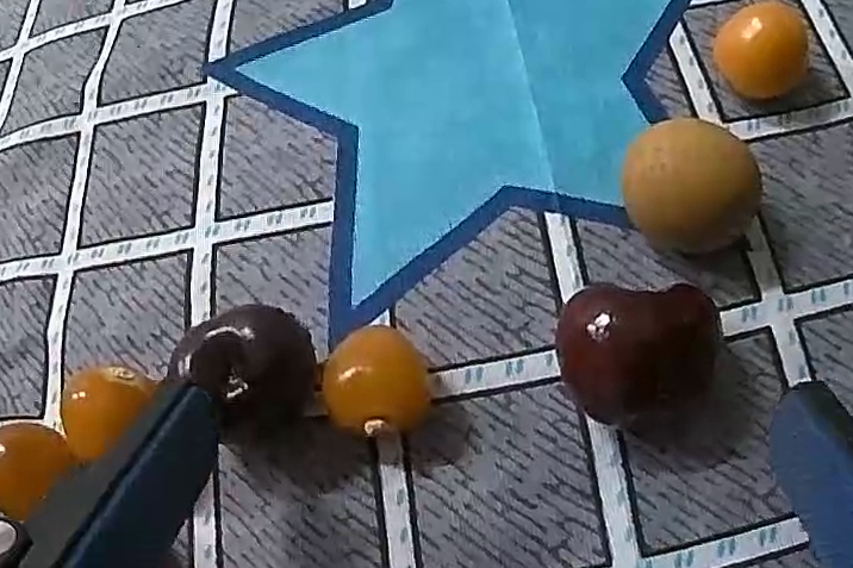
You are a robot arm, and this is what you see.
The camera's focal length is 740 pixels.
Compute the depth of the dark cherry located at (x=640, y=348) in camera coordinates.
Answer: From the look of it, the dark cherry located at (x=640, y=348) is 11.6 cm from the camera.
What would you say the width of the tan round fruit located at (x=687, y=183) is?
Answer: The true width of the tan round fruit located at (x=687, y=183) is 2.7 cm.
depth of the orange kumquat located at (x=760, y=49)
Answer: In this image, the depth of the orange kumquat located at (x=760, y=49) is roughly 15.3 cm.
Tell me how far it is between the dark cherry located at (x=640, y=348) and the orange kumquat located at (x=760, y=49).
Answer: The estimated distance from the orange kumquat located at (x=760, y=49) to the dark cherry located at (x=640, y=348) is 7.6 cm.
